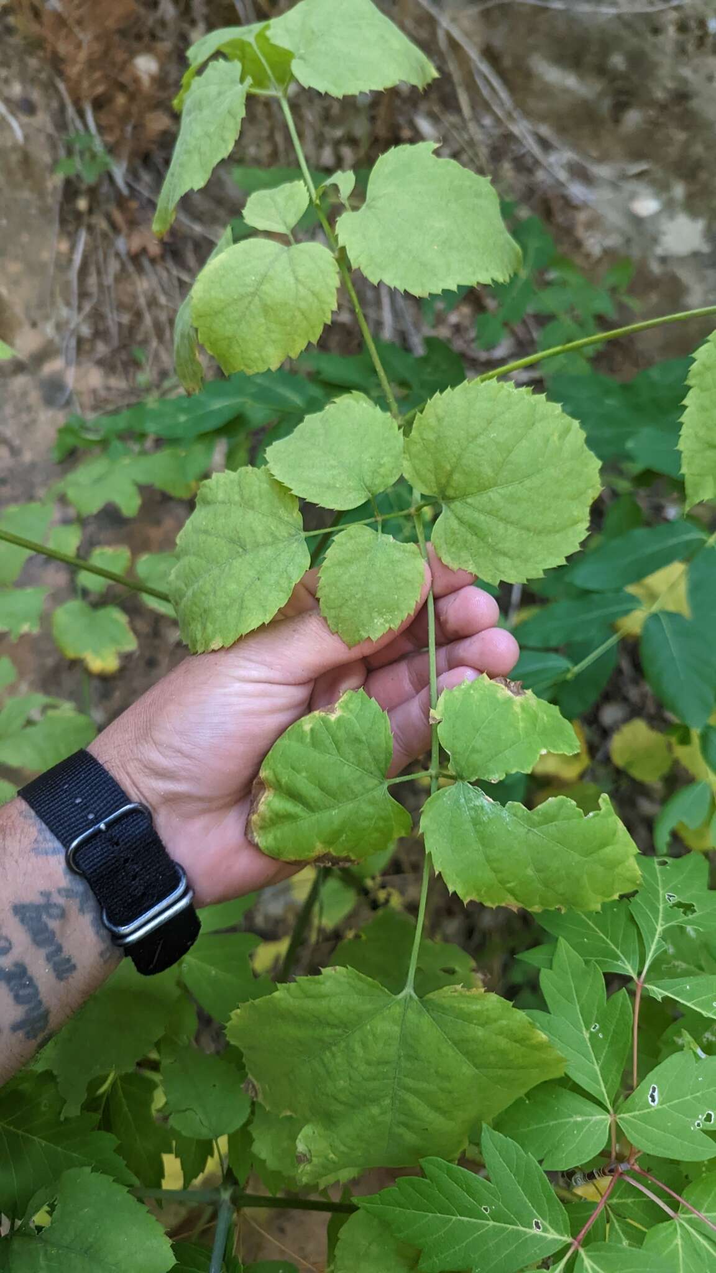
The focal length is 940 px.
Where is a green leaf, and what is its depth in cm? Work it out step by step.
Position in the image: (386, 1067)
Opposite edges: (246, 1065), (559, 1070)
Apparent size = √((559 − 246)² + (1070 − 1065)²) = 313 px
True size ≈ 8.2 cm
Depth = focal length × true size / apparent size = 940 × 8.2 / 313 = 24.6 cm
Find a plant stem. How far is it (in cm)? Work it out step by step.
Position in the image: (340, 261)
Opposite edges: (279, 98), (396, 419)
Apparent size = √((396 − 279)² + (419 − 98)²) = 342 px
True size ≈ 9.9 cm
Depth = focal length × true size / apparent size = 940 × 9.9 / 342 = 27.2 cm
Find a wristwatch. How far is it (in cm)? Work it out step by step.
Position in the image: (117, 861)
Opposite edges: (59, 764), (181, 958)
Apparent size = √((181 − 59)² + (958 − 764)²) = 229 px
True size ≈ 7.8 cm
Depth = focal length × true size / apparent size = 940 × 7.8 / 229 = 32.0 cm
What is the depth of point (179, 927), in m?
0.325
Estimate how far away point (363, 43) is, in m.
0.271
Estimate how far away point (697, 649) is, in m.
0.333
